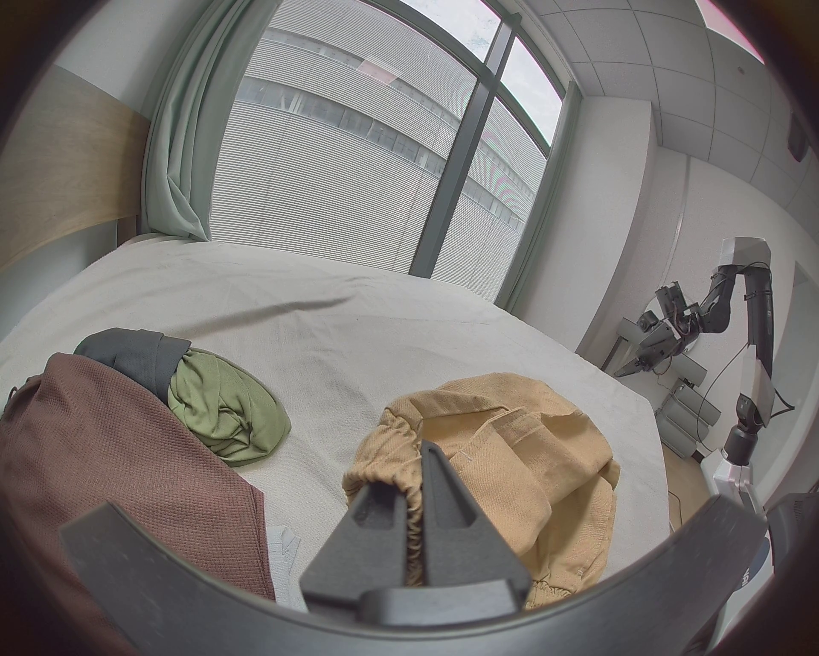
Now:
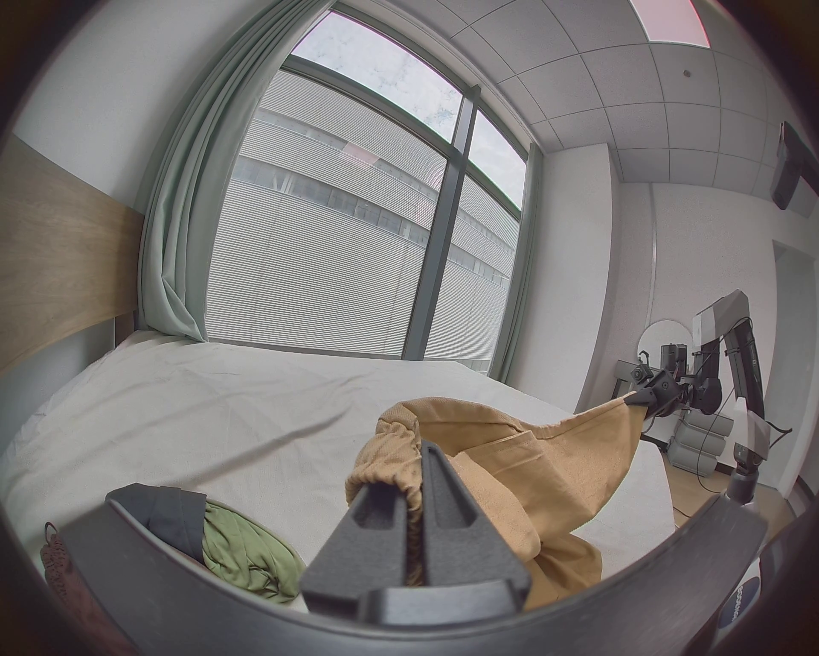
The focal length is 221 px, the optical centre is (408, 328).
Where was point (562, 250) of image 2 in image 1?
[587, 194]
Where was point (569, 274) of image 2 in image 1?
[591, 220]
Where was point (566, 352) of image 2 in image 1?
[574, 298]
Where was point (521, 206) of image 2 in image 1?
[551, 143]
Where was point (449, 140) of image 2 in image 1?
[482, 59]
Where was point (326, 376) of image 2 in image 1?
[332, 272]
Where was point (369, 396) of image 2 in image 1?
[375, 292]
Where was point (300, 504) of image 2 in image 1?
[293, 361]
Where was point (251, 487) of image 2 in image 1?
[243, 343]
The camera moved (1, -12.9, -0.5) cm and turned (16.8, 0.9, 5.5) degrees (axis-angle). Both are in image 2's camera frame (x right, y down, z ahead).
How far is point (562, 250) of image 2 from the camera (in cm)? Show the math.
In image 1: (587, 194)
Lens distortion: too large to triangulate
Depth by eye ≈ 183.9 cm
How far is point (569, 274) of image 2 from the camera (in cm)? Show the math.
In image 1: (591, 220)
Lens distortion: too large to triangulate
Depth by eye ≈ 177.3 cm
